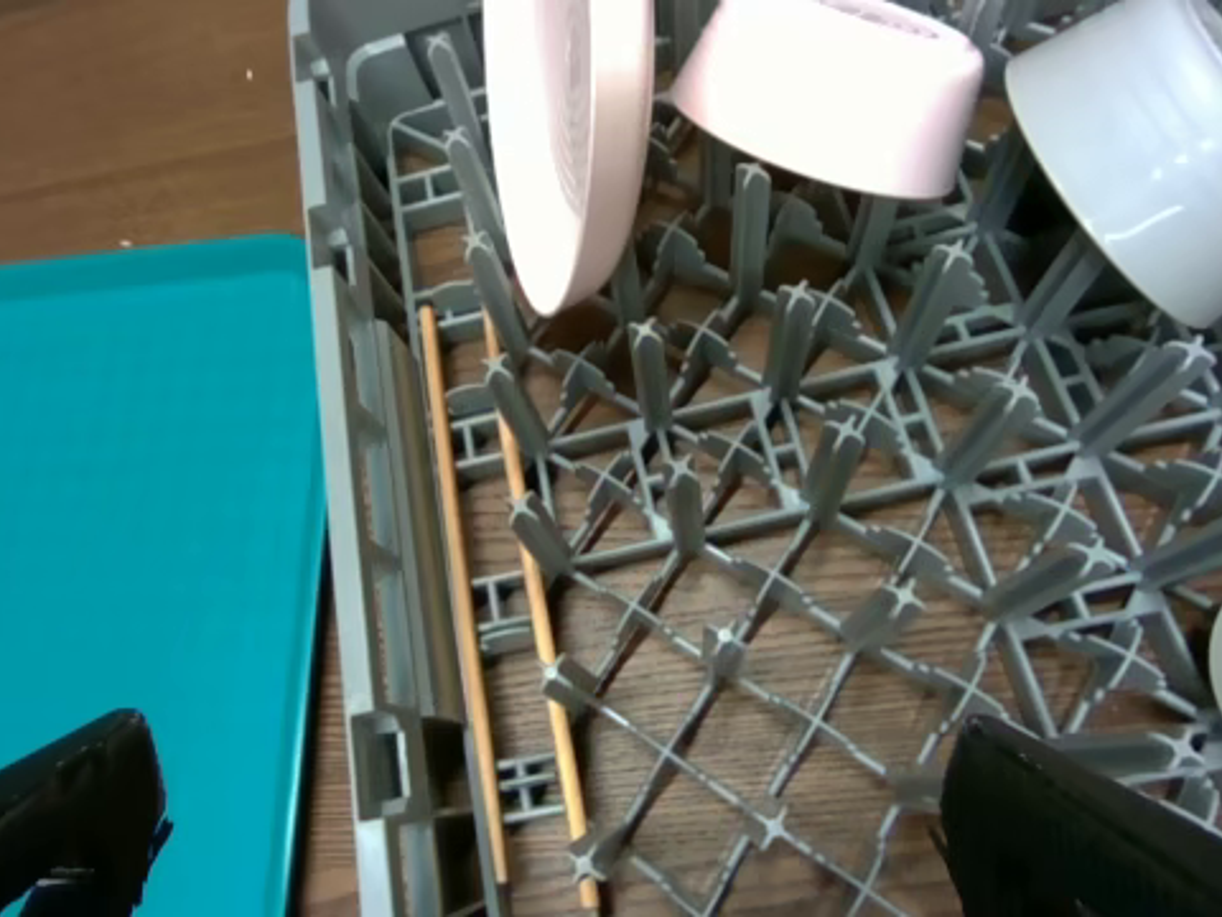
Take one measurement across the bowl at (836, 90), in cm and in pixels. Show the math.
Actual size ≈ 10.2 cm
Edges: (695, 45), (968, 125)
Apparent size = √((968 - 695)² + (125 - 45)²) = 284 px
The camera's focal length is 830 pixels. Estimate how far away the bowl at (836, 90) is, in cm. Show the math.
Depth = focal length × actual size / apparent size = 830 × 10.2 / 284 = 29.8 cm
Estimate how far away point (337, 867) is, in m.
0.325
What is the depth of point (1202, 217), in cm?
24.5
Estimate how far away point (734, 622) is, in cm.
32.6
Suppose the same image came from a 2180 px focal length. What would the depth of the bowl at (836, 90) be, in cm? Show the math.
Depth = focal length × actual size / apparent size = 2180 × 10.2 / 284 = 78.3 cm
